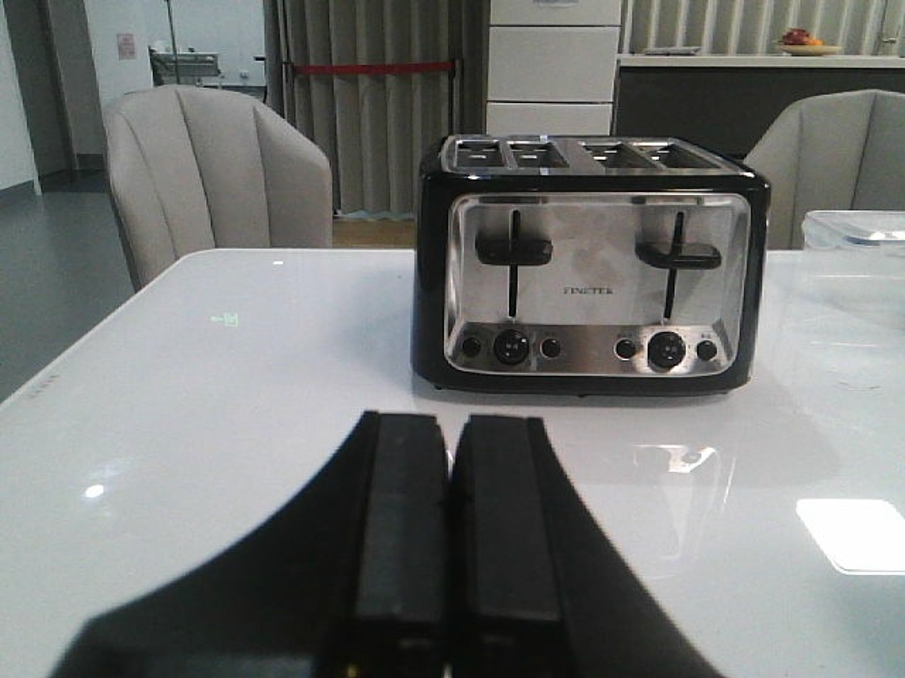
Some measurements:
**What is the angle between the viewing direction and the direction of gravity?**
Around 66 degrees.

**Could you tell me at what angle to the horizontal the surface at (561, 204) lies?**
Around 74 degrees.

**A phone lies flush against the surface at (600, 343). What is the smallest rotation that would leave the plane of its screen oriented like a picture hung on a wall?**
Around 25 degrees.

